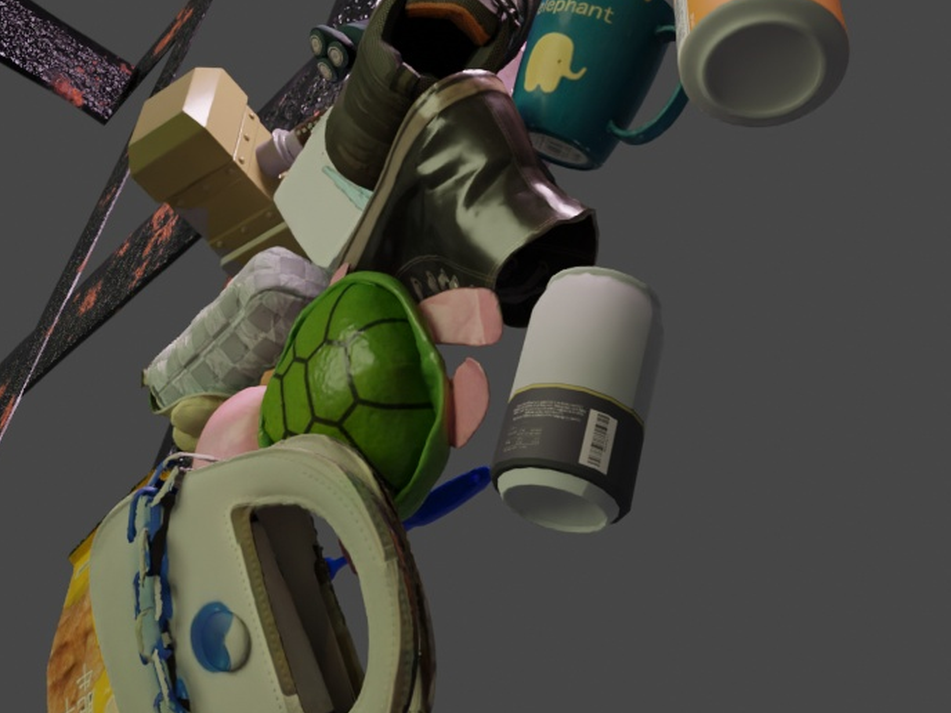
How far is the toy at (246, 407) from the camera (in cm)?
71.1
